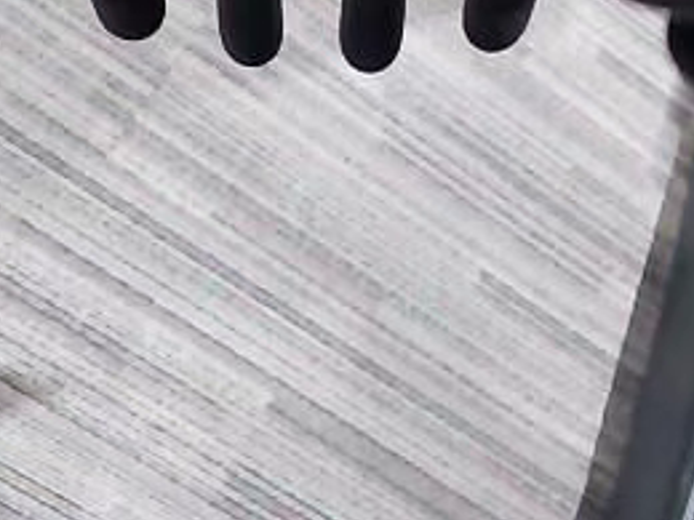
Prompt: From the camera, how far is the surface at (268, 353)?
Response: Looks like 23.6 inches.

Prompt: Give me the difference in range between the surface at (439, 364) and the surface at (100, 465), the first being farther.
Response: Roughly 4.9 inches farther from the camera.

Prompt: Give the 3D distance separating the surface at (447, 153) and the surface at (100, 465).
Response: Looks like 15.5 inches.

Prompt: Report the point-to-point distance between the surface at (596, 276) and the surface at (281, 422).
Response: Roughly 13.3 inches in a straight line.

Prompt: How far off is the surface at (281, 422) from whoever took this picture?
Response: Its depth is about 23.0 inches.

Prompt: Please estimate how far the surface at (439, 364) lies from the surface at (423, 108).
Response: About 9.4 inches.

